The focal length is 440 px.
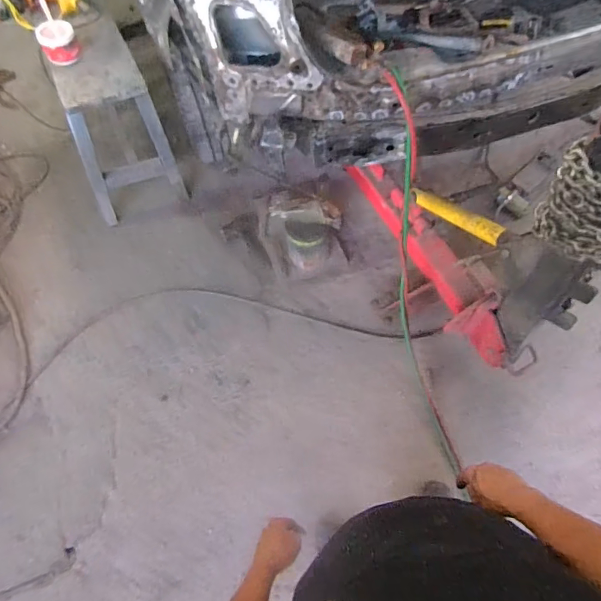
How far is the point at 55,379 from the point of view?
59.86 inches

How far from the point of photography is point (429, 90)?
1029 mm

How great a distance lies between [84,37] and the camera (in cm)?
136.8

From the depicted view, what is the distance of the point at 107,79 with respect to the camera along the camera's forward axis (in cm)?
130.3

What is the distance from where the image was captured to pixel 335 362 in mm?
1555

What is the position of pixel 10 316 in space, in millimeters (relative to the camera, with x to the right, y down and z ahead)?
(-1064, 57, 1594)

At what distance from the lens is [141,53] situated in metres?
2.135

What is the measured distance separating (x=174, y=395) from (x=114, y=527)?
431 mm

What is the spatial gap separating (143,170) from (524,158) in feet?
5.149

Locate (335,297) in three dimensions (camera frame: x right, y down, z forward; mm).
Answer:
(127, -11, 1602)

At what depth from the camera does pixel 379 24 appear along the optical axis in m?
1.146

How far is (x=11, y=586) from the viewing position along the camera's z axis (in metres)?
1.299

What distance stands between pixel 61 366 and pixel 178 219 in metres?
0.686

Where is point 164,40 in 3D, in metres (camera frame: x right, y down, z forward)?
(-0.359, -0.684, 1.145)

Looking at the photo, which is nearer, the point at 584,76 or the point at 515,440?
the point at 584,76

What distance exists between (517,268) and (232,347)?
0.955 meters

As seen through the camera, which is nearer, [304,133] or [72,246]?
[304,133]

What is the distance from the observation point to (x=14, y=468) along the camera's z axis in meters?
1.414

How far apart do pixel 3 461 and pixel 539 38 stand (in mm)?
1962

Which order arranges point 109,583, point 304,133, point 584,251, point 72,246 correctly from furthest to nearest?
point 72,246
point 109,583
point 304,133
point 584,251

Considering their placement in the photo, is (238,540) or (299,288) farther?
(299,288)

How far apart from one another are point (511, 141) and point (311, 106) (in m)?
1.174

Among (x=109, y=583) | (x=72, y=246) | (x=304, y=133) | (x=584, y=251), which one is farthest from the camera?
(x=72, y=246)
